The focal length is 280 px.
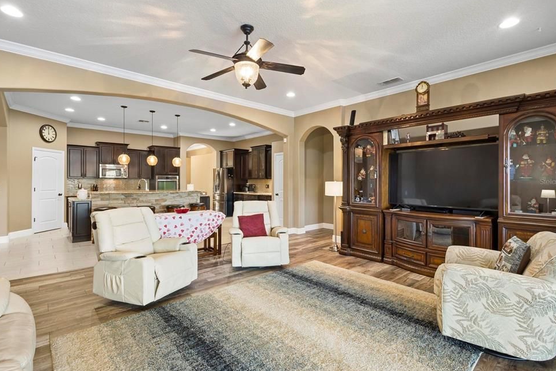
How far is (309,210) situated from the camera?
7.36m

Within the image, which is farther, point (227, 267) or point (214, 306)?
point (227, 267)

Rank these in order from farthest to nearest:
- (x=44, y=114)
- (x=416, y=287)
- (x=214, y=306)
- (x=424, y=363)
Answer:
(x=44, y=114), (x=416, y=287), (x=214, y=306), (x=424, y=363)

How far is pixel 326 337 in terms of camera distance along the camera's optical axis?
234 cm

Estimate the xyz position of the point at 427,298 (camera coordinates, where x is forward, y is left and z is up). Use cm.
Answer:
(309, -164, -124)

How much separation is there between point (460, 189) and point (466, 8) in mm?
2241

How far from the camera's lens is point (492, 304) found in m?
2.11

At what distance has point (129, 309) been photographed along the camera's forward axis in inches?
113

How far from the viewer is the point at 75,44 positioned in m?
3.33

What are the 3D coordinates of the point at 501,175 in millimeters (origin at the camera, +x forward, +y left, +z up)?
(3385, -2703, 116)

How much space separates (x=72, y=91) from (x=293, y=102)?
3.72 meters

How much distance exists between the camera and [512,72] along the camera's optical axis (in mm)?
3718

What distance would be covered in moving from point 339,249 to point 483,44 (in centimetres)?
367

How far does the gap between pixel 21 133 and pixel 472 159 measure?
9.05 meters

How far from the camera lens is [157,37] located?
3.16 m

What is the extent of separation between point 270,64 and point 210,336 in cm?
266

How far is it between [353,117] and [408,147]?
111cm

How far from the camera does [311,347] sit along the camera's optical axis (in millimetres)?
2197

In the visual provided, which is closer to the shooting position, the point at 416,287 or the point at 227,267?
the point at 416,287

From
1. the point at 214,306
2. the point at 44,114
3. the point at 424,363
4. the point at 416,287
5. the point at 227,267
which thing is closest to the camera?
the point at 424,363

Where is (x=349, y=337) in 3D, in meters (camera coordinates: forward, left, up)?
(2.34, -0.59, -1.26)

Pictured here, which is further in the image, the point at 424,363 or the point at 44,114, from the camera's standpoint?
the point at 44,114

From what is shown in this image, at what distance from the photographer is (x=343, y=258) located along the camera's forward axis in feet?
15.5
